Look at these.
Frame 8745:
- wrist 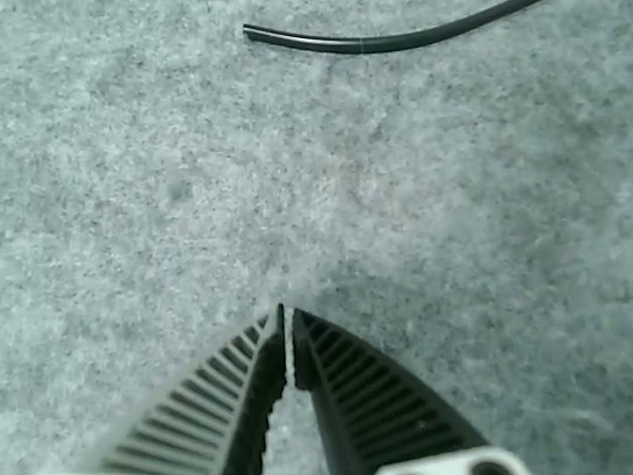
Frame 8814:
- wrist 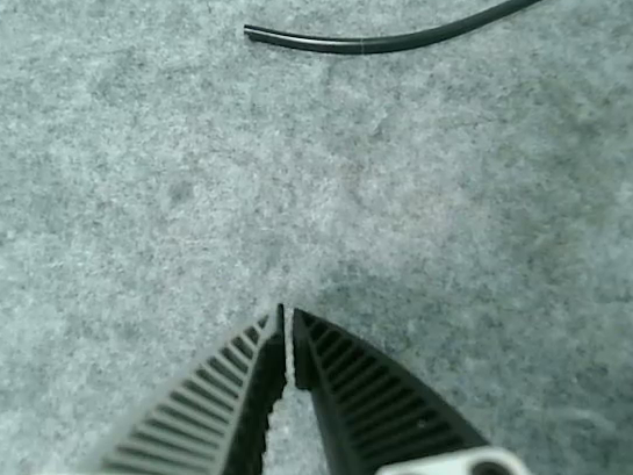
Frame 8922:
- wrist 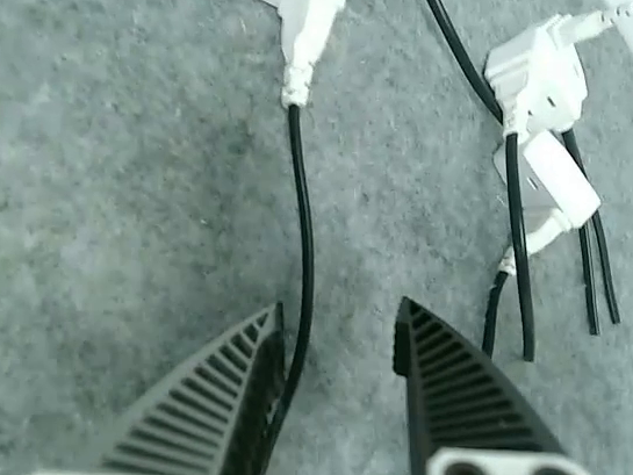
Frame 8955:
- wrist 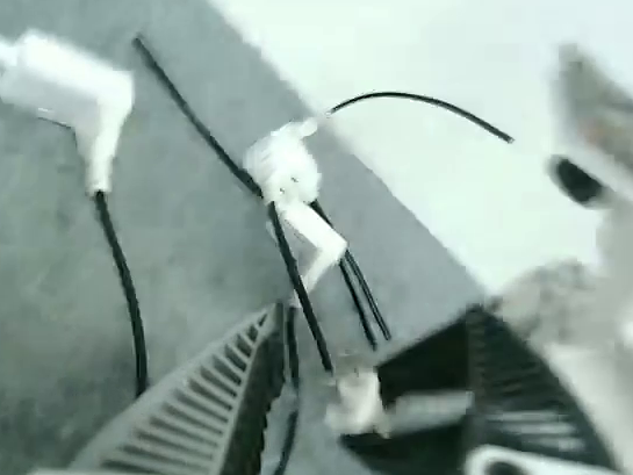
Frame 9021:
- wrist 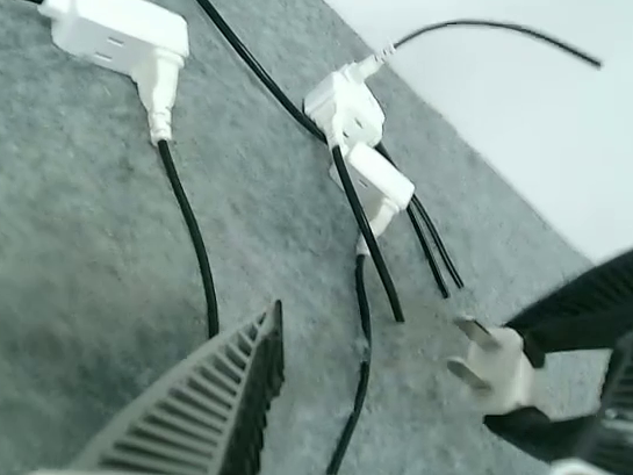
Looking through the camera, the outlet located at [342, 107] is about 12.5 in away.
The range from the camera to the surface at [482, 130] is 20.7 in.
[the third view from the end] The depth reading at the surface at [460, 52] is 9.3 in.
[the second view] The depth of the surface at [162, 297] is 6.1 in.
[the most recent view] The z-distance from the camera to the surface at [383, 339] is 11.8 in.
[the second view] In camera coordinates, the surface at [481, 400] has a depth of 5.7 in.
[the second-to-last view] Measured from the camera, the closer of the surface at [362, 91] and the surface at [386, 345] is the surface at [386, 345].
